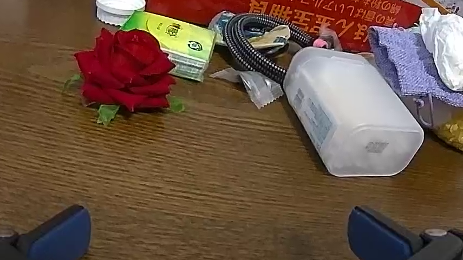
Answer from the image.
Operator: When the red rose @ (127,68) is moved to the white cap @ (115,7), is the motion up or down in the image?
A: down
B: up
Robot: B: up
Operator: Based on the image, is the red rose more than 1.2 in across?
A: Yes
B: No
Robot: A: Yes
